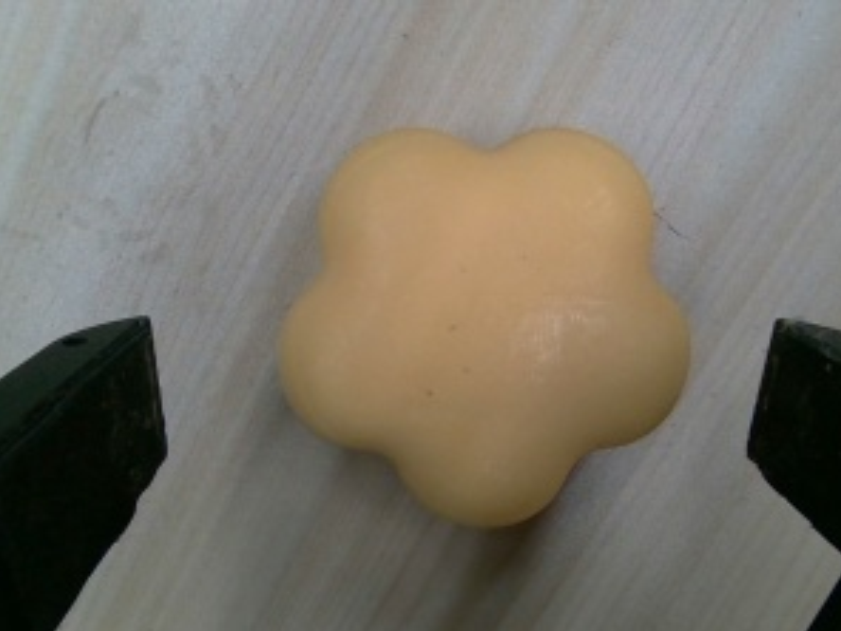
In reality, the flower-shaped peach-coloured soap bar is 6.0 centimetres wide.
